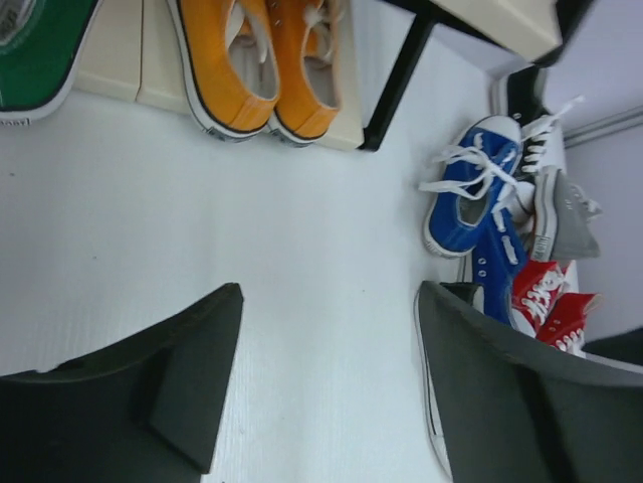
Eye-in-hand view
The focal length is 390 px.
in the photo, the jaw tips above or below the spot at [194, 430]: above
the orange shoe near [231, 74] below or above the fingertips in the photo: above
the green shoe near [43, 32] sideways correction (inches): 6.6 to the left
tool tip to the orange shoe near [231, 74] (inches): 8.0
